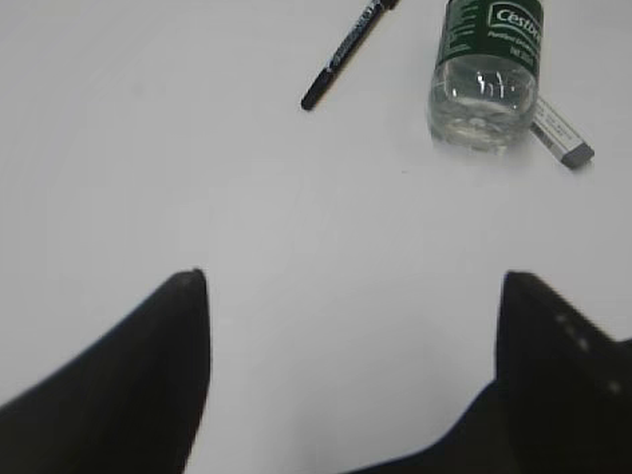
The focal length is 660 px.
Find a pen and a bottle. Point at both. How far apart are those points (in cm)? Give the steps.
Pen: at (383, 2), depth ≈ 43.9 cm
Bottle: at (481, 102), depth ≈ 35.7 cm
Difference in the image plane ≈ 8.6 cm
Depth difference = 43.9 − 35.7 = 8.2 cm
Distance = √(difference in the image plane² + depth difference²) = √(8.6² + 8.2²) = 11.9 cm
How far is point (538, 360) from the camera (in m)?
0.098
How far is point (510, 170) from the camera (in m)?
0.387
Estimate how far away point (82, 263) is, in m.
0.353
